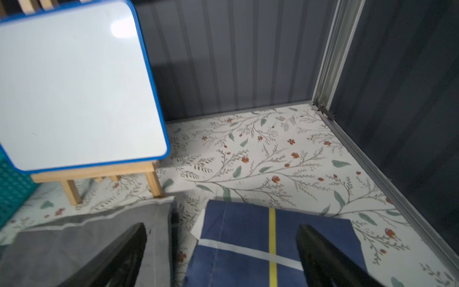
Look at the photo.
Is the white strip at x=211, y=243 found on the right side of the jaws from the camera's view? No.
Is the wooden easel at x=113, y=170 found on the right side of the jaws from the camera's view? No.
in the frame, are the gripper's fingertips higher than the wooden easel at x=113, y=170 No.
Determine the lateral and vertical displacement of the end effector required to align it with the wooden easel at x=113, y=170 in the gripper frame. Left by 18.0 centimeters, then down by 6.9 centimeters.
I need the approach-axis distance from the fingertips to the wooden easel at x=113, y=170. 15.0 centimeters.
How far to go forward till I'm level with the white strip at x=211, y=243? 8.6 centimeters.
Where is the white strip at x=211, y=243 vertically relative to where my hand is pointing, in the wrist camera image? Down by 14.3 centimeters.
